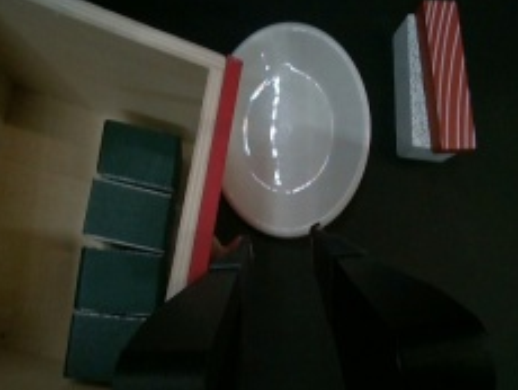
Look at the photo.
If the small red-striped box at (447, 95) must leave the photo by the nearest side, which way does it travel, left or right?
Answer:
right
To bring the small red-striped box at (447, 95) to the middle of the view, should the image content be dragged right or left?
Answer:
left
